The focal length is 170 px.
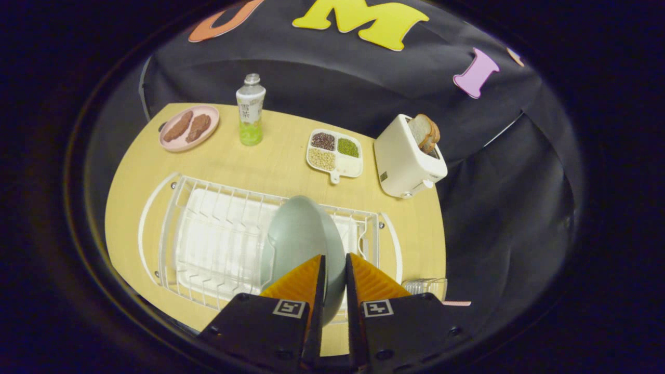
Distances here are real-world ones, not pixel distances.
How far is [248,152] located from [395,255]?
19.94 inches

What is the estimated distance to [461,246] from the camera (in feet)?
2.095

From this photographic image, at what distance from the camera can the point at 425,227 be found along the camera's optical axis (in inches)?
19.00

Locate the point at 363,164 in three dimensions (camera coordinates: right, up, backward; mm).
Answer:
(81, 93, -513)

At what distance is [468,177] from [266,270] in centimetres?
99.7

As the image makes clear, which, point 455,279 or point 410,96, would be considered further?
point 455,279

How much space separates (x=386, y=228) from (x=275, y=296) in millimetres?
402

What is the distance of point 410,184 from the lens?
417 millimetres

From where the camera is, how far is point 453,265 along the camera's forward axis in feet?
2.082

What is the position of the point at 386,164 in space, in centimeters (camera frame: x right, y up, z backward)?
(13.8, 8.4, -45.0)

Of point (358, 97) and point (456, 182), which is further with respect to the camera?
point (456, 182)

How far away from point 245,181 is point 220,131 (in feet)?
0.764

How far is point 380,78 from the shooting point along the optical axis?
0.419 metres

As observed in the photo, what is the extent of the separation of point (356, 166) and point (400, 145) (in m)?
0.150

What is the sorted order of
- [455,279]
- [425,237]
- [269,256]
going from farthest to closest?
[455,279]
[425,237]
[269,256]

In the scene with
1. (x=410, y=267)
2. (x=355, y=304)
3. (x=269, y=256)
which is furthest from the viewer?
(x=410, y=267)

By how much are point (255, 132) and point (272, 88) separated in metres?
0.249

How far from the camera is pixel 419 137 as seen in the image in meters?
0.376

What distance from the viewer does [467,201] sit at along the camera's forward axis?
0.685 meters

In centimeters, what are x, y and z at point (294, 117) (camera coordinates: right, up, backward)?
(-14.7, 29.1, -50.8)

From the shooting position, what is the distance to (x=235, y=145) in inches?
15.31

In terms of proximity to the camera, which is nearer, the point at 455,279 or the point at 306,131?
the point at 306,131

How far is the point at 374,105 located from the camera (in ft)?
1.730
